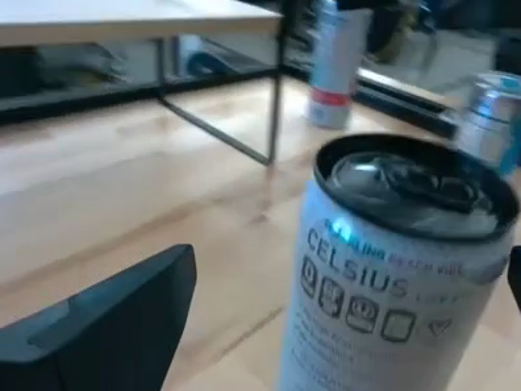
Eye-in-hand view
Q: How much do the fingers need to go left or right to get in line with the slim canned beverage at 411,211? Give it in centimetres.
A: right by 1.3
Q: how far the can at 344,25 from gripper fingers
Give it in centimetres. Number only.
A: 42.4
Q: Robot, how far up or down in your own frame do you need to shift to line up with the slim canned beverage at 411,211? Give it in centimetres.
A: up by 1.5
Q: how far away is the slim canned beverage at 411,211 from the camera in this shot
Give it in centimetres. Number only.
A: 10.4
